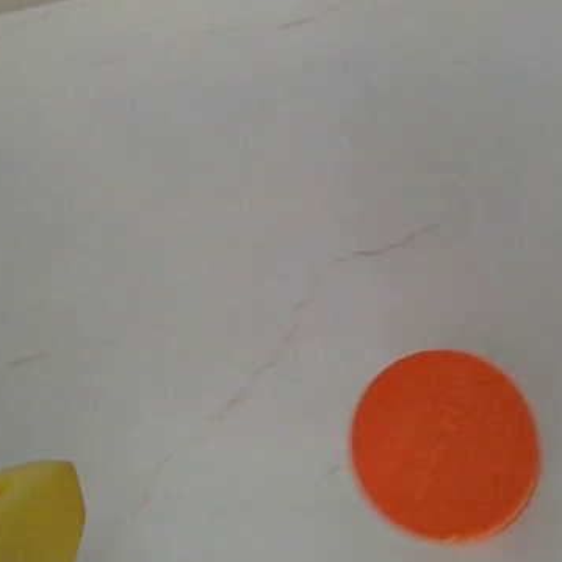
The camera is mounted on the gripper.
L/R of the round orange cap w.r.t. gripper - right
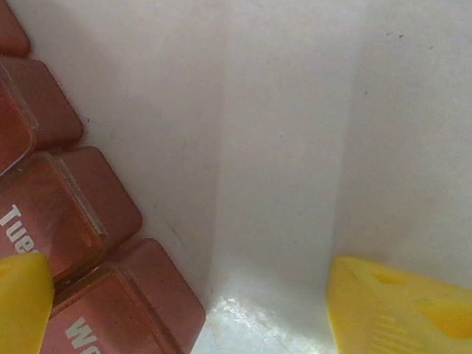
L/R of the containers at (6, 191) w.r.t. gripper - left
